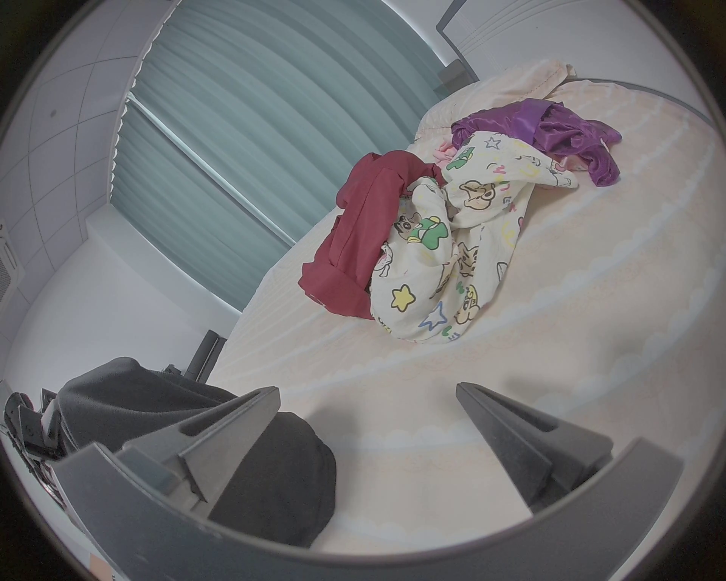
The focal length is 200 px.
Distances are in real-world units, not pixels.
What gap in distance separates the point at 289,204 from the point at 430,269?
162.0 centimetres

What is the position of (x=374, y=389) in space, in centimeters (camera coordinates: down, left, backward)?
(10.0, -1.3, -18.6)

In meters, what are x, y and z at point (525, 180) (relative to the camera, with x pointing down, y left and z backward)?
(-0.104, -0.153, -0.136)

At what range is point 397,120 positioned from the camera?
1030 mm

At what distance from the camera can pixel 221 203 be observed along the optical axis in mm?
1438

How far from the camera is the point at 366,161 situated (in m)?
0.307

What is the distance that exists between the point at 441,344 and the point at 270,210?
5.742 ft

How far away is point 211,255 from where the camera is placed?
1837 millimetres

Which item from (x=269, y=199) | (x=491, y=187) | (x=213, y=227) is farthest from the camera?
(x=213, y=227)

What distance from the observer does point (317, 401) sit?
0.231m

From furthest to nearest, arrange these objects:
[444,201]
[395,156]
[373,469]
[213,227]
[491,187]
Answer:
[213,227] → [395,156] → [444,201] → [491,187] → [373,469]

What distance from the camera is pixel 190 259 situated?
1.886 metres

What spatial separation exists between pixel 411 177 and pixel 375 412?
0.957 ft

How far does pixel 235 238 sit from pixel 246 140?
0.937 metres

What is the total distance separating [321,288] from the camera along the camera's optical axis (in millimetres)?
224

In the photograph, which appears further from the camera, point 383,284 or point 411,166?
point 411,166

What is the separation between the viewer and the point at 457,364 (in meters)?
0.146

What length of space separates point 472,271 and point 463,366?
0.087 meters

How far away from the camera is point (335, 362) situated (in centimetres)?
25.5

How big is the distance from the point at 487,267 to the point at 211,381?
4.024ft

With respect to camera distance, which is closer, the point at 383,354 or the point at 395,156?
the point at 383,354

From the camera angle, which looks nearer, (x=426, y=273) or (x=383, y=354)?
(x=426, y=273)

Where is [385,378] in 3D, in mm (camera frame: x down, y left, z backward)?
(87, -24, -186)
